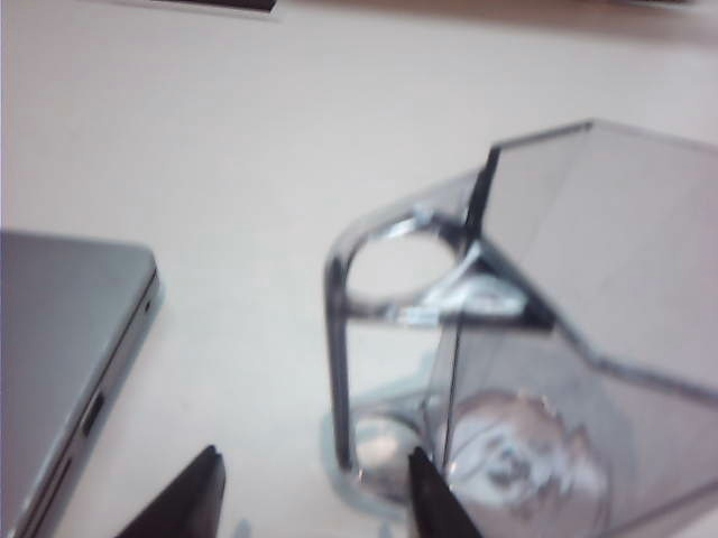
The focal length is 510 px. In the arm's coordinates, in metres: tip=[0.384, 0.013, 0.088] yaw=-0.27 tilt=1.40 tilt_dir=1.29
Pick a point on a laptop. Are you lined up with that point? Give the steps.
Laptop: at (79, 297)
Spot straight below the gripper: below the image
Gap right in the image ≈ -0.092 m
Gap up in the image ≈ 0.079 m
Image right, in the arm's axes = (cos(yaw), sin(yaw)) = (cos(-0.27), sin(-0.27)) = (0.964, -0.267)
Image up, in the arm's axes = (-sin(yaw), cos(yaw)) = (0.267, 0.964)
Move = gap right × image right + gap up × image up = -0.092 × (0.964, -0.267) + 0.079 × (0.267, 0.964) = (-0.068, 0.101) m
New position = tip + move = (0.384, 0.013) + (-0.068, 0.101) = (0.316, 0.114) m
Length of the move = √((-0.068)² + 0.101²) = 0.122 m
Lined up (within 0.02 m)? 0.122 ≥ 0.02, so no
